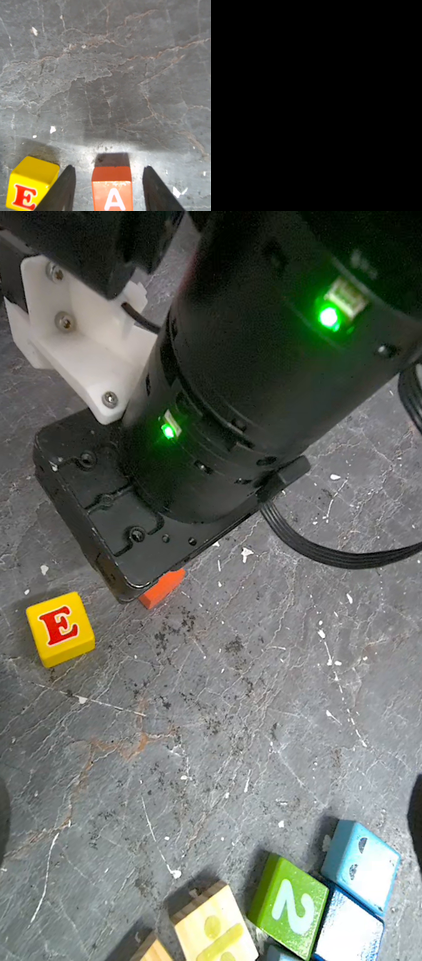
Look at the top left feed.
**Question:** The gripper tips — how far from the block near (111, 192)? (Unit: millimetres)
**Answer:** 13

